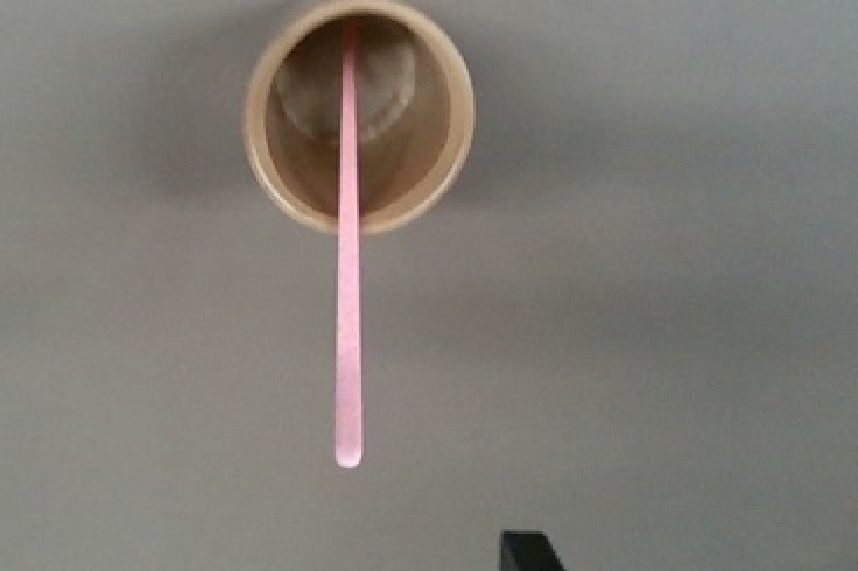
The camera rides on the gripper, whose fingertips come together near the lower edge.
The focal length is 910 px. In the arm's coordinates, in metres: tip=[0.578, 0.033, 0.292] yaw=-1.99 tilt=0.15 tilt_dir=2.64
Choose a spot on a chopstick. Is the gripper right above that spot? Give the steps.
Chopstick: pixel (348, 290)
Where the gripper would land: (280, 191)
Offset right in the picture ≈ 0.027 m
Offset up in the picture ≈ 0.001 m
Picture right, in the arm's axes = (cos(yaw), sin(yaw)) = (cos(-1.99), sin(-1.99)) = (-0.407, -0.913)
Picture up, in the arm's axes = (-sin(yaw), cos(yaw)) = (0.913, -0.407)
Move = offset right × picture right + offset up × picture up = 0.027 × (-0.407, -0.913) + 0.001 × (0.913, -0.407) = (-0.010, -0.025) m
Target = tip + move = (0.578, 0.033) + (-0.010, -0.025) = (0.568, 0.008) m
Distance to move = √((-0.010)² + (-0.025)²) = 0.027 m
Lined up (within 0.02 m)? 0.027 ≥ 0.02, so no
